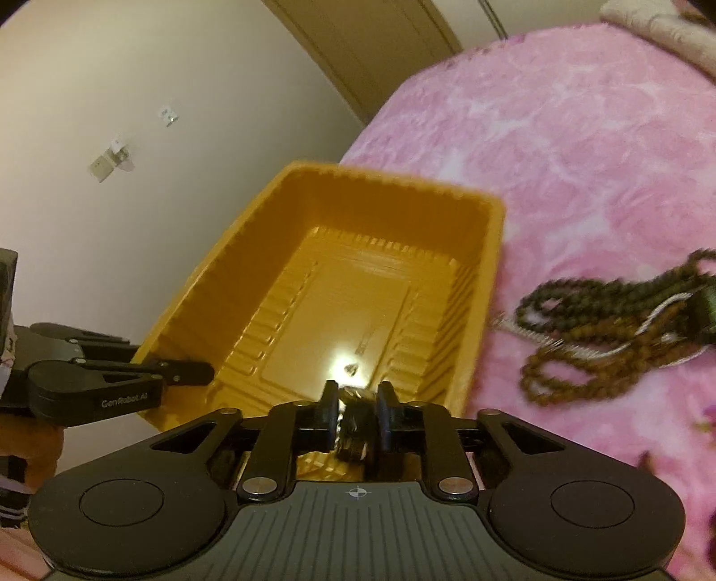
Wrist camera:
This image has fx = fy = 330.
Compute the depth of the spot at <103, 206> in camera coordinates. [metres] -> 0.948 m
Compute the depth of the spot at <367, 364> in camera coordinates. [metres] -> 0.255 m
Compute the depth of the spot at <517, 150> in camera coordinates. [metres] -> 0.377 m
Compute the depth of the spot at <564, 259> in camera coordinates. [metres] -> 0.234 m
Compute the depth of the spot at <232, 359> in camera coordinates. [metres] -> 0.268 m
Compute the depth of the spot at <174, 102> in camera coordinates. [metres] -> 1.143 m
